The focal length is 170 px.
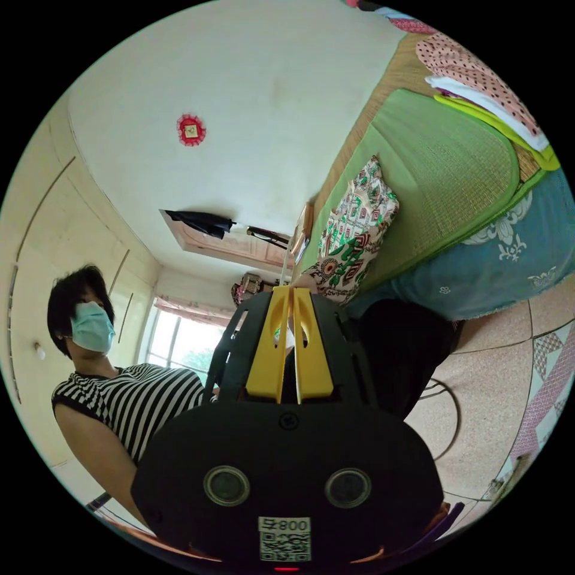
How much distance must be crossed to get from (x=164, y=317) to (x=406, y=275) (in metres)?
4.267

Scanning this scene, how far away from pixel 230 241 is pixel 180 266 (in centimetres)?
172.9

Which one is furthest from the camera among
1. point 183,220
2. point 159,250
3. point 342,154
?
point 159,250

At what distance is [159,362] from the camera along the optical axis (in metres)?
2.882

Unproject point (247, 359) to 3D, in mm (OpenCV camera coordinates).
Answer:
(-18, 29, 69)

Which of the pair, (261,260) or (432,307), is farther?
(261,260)

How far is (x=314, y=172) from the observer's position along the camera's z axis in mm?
1020

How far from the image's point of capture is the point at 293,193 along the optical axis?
1.230m

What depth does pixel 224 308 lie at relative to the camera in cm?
323.6

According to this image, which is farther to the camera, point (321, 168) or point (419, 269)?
point (321, 168)

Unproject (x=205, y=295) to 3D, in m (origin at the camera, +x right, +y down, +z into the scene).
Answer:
(-1.736, 0.064, 3.222)

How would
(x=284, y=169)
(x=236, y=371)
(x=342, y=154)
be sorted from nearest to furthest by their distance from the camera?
(x=236, y=371) → (x=342, y=154) → (x=284, y=169)

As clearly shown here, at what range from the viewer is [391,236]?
325mm

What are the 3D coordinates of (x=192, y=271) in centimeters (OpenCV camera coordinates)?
(-200.3, -44.4, 313.8)

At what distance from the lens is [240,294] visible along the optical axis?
274.2 cm

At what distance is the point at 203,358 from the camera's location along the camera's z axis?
315.5cm

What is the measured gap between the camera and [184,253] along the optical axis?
8.177ft

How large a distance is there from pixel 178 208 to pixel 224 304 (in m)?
2.110

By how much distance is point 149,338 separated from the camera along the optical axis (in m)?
2.963

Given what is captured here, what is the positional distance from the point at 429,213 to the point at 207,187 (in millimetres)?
1620

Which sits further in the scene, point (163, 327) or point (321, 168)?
point (163, 327)

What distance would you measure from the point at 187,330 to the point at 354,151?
3939mm

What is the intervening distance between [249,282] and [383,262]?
101.12 inches
